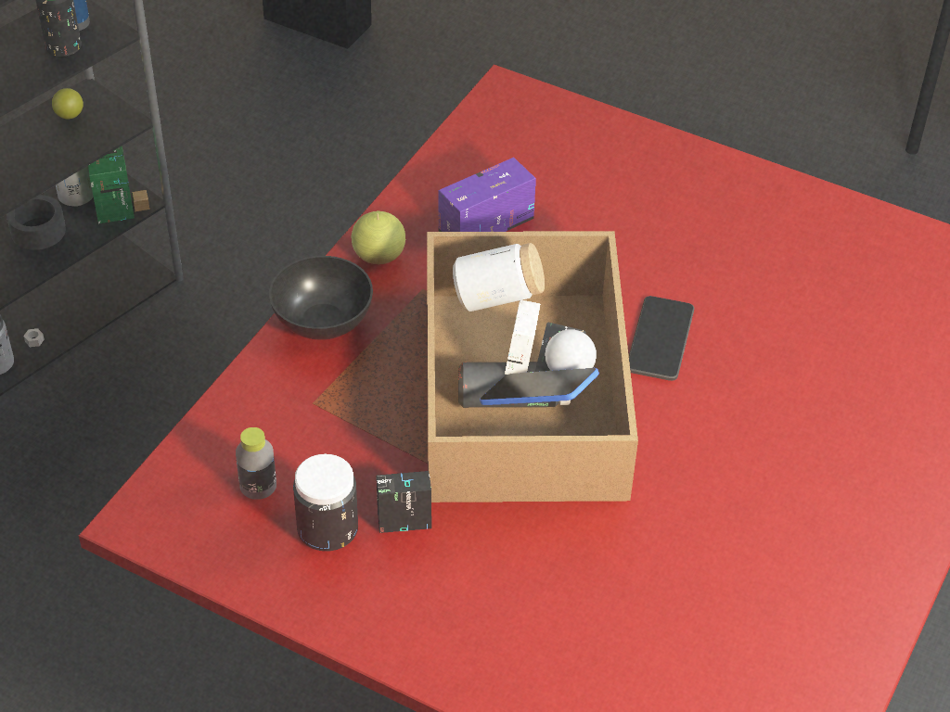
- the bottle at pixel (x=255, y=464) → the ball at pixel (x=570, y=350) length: 43 cm
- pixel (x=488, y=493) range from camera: 225 cm
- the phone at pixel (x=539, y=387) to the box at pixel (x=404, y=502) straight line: 23 cm
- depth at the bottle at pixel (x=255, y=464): 221 cm
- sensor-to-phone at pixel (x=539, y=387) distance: 224 cm
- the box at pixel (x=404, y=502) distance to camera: 218 cm
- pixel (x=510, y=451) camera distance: 218 cm
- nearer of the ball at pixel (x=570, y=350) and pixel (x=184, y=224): the ball at pixel (x=570, y=350)
